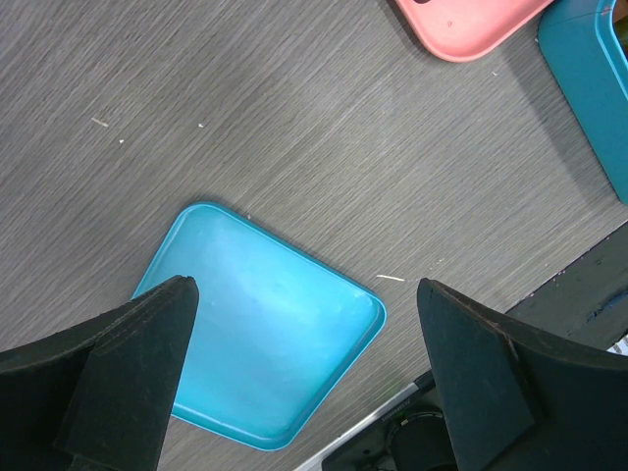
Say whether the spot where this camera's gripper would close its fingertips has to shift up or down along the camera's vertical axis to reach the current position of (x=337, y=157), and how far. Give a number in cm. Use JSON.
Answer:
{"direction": "up", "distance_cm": 7.6}

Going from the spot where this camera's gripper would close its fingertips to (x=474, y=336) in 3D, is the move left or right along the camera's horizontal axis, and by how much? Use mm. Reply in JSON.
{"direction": "right", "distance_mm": 44}

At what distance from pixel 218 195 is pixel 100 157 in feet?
0.274

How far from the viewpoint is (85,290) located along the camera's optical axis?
11.72 inches

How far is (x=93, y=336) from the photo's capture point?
0.086 meters

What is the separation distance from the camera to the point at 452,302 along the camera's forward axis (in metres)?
0.114

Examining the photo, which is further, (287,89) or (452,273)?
(452,273)

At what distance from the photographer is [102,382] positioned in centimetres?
8.2

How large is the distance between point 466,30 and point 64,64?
10.37 inches

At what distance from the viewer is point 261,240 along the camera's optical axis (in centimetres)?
29.5

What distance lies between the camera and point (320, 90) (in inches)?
10.34

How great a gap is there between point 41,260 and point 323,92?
0.242 meters

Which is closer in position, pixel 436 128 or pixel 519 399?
pixel 519 399

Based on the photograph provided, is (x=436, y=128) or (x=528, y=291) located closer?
(x=436, y=128)

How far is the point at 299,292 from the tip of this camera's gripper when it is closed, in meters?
0.166

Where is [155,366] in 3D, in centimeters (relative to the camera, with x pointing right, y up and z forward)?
(-4.6, -3.7, 11.0)

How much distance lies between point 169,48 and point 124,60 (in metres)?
0.030

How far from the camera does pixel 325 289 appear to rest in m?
0.314

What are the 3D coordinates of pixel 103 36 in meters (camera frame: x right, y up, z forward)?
(-0.133, 0.127, 0.241)

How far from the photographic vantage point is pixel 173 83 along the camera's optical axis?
0.253 meters

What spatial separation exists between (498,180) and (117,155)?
0.281m

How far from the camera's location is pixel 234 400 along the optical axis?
13.59 inches

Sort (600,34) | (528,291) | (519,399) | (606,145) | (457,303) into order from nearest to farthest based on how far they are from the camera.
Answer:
(519,399), (457,303), (600,34), (606,145), (528,291)

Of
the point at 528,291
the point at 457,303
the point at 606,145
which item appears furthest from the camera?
the point at 528,291

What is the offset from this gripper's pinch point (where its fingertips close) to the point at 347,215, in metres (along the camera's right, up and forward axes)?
(0.029, 0.035, 0.146)

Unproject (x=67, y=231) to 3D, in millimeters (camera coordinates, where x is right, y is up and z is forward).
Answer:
(-182, 5, 281)

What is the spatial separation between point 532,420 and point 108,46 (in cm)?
28.9
